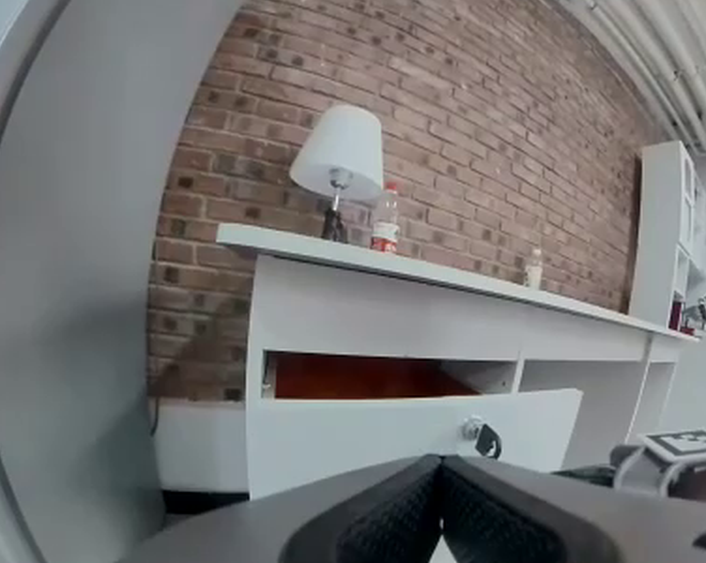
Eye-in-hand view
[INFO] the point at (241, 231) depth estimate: 183 mm
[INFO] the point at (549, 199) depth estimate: 1009 mm
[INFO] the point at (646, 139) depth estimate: 1257 mm
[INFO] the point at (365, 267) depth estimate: 214 mm
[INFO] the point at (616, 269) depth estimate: 1176 mm
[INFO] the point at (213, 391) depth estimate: 732 mm
